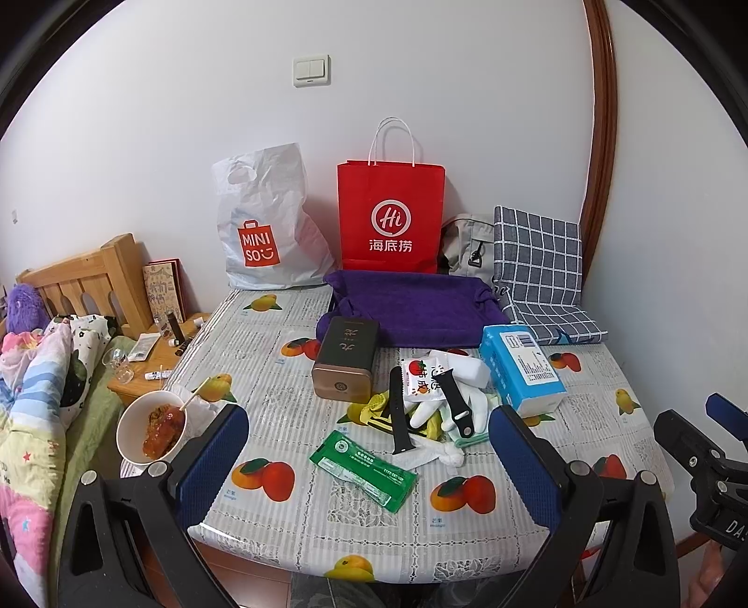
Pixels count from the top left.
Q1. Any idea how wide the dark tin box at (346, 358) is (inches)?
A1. ~3.0in

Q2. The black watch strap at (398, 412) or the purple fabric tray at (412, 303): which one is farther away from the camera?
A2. the purple fabric tray

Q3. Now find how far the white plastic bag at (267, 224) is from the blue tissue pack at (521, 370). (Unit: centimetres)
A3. ~51.5cm

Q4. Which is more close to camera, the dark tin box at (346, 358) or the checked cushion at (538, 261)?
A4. the dark tin box

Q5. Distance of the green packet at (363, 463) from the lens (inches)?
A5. ~12.7in

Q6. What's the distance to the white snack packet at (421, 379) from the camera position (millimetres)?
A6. ~363mm

